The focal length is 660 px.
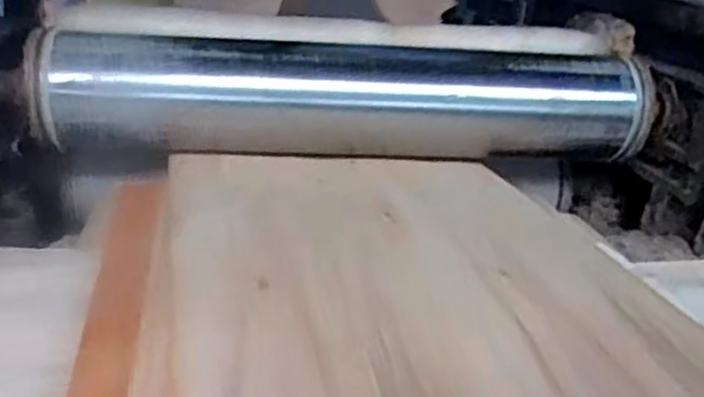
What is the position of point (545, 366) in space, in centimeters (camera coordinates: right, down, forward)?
(20.8, 18.2, 72.6)

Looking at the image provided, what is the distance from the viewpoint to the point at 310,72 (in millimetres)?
1246

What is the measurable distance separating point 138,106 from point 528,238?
711 millimetres

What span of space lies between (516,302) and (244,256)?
0.361 meters

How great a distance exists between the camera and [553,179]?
5.363 ft

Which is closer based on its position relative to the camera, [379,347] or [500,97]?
[379,347]

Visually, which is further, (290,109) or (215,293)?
(290,109)

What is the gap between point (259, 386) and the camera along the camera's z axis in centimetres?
63.1

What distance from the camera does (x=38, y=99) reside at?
115.3 cm

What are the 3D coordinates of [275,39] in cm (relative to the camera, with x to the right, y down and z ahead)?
(-14.4, -29.5, 124.4)

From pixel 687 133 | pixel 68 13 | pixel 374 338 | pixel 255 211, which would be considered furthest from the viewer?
pixel 687 133

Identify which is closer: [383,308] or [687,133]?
[383,308]

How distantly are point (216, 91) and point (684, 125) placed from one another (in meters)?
0.944

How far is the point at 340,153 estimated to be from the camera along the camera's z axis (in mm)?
1343

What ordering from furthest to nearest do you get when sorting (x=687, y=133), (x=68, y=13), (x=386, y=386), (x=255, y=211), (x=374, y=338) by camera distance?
(x=687, y=133) > (x=68, y=13) > (x=255, y=211) > (x=374, y=338) > (x=386, y=386)

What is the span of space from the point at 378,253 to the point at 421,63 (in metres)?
0.484

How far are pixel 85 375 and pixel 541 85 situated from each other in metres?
0.982

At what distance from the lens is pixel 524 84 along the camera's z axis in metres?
1.300

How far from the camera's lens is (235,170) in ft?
3.929

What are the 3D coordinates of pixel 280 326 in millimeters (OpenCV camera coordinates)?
(-79, 142, 724)

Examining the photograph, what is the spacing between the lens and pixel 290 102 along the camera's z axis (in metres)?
1.260

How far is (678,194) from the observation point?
142.6cm

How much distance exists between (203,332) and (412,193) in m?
0.524
